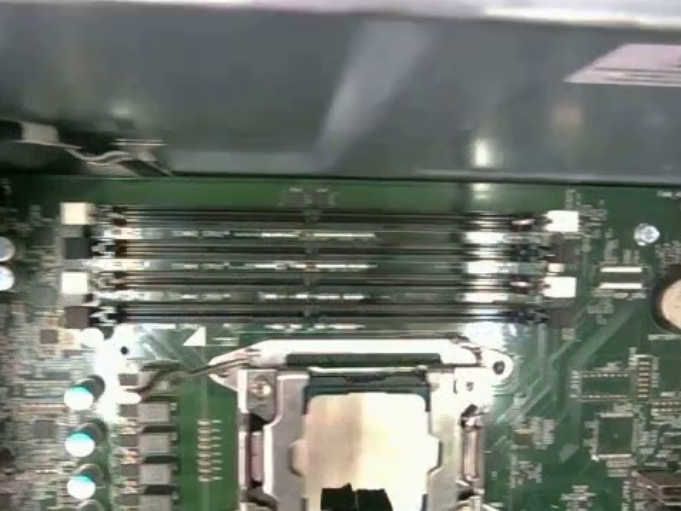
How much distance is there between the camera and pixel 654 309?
202mm

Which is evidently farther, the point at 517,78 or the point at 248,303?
the point at 248,303

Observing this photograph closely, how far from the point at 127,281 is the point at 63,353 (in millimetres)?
33

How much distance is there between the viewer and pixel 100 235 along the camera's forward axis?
0.169 m

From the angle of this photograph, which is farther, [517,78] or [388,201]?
[388,201]

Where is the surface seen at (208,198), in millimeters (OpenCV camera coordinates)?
(-43, -18, 184)

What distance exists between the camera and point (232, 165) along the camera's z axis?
179 mm

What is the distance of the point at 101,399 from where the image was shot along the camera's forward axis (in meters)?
0.181

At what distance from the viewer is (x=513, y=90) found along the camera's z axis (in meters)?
0.100

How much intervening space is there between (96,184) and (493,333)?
0.468 feet

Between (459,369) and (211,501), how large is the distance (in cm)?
9.6

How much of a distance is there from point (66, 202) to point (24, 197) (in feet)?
0.088

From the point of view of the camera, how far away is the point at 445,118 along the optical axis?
0.398ft

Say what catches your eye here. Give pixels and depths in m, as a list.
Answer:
- cpu [364,437]: 0.184 m
- motherboard [607,403]: 0.203 m
- socket [254,437]: 0.183 m

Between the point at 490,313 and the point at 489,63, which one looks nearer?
the point at 489,63

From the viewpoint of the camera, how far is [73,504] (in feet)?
0.590

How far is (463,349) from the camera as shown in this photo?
0.194 m

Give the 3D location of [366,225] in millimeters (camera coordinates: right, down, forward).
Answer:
(9, -10, 190)
